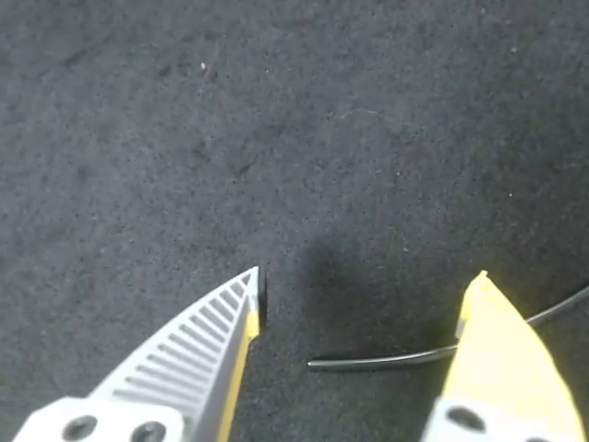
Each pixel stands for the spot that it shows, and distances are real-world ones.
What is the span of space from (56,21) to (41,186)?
2.25 inches

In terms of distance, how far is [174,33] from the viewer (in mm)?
143

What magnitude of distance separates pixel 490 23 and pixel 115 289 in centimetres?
16.0

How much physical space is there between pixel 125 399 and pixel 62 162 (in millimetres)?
101

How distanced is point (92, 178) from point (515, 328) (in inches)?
5.43

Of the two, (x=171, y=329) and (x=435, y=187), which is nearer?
(x=171, y=329)

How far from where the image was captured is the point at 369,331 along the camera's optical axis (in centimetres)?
15.2

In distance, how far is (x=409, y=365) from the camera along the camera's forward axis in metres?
0.153

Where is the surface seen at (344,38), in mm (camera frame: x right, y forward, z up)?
(20, 142, 60)

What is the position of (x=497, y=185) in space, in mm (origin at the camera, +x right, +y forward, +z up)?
(74, 146, 10)

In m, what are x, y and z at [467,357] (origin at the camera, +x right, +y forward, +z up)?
(0.037, 0.086, -0.029)

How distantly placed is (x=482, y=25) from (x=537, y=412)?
4.78 inches

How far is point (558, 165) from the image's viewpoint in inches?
5.68

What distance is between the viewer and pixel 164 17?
0.469 feet

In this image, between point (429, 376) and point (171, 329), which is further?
point (429, 376)

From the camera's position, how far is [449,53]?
14.1cm

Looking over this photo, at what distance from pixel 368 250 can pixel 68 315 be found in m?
0.112

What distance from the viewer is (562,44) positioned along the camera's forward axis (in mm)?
140

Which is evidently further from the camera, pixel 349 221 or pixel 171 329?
pixel 349 221

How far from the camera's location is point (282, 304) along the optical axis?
0.152m

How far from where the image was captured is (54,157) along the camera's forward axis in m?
0.149
